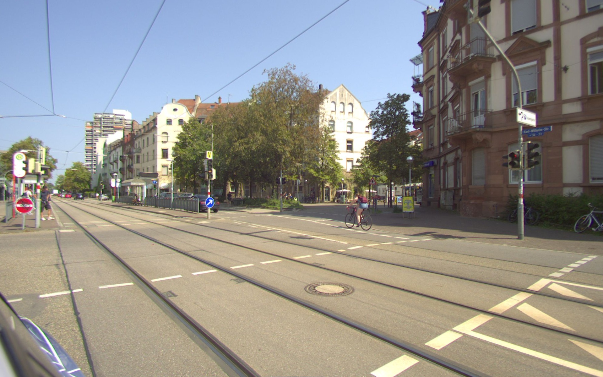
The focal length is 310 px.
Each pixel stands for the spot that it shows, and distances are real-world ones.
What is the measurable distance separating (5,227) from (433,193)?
30.4 m

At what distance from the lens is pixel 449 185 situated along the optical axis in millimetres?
24764

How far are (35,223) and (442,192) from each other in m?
26.3

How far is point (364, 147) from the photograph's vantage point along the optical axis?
57.8 metres

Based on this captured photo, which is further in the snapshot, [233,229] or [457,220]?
[457,220]

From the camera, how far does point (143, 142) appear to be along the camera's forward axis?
248ft

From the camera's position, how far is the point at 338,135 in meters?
56.3

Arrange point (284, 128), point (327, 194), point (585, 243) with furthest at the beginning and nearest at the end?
point (327, 194) → point (284, 128) → point (585, 243)

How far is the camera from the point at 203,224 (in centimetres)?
1579

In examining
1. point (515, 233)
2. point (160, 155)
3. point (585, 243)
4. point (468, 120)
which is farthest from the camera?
point (160, 155)

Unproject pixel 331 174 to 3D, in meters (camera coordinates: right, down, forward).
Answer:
(5.35, -1.92, 48.76)

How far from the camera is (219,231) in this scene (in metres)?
12.6

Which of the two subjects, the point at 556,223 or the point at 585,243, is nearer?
the point at 585,243

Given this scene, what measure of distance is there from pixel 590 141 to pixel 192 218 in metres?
20.2

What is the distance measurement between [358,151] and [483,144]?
4075 cm

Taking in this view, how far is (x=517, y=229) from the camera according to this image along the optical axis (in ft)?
42.1

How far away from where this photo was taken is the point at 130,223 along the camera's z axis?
53.9 ft

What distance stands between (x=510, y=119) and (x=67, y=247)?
1922 cm

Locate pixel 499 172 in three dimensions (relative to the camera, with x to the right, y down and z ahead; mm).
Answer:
(10453, -778, 16164)

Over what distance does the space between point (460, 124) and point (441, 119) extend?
28.8 feet

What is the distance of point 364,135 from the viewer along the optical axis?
57883mm

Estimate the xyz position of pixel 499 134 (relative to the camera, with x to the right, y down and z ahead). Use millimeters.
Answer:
(10435, -2655, 16161)
